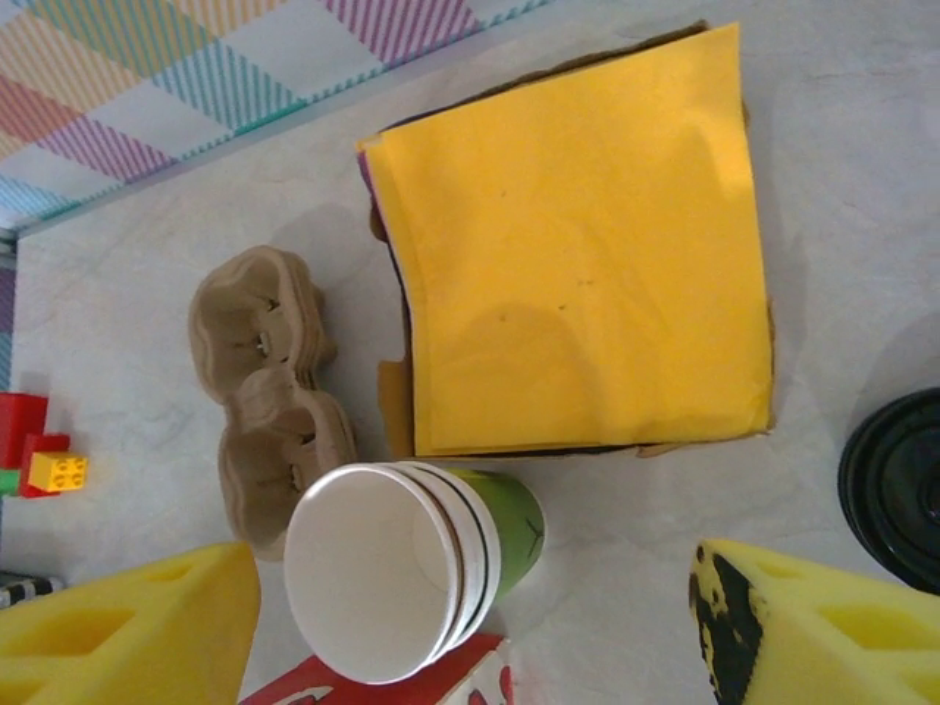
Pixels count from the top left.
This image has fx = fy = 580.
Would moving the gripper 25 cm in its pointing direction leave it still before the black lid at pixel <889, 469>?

nope

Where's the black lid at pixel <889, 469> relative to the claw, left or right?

right

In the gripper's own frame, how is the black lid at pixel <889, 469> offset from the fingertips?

18.2 cm right, 8.1 cm down and 13.2 cm forward

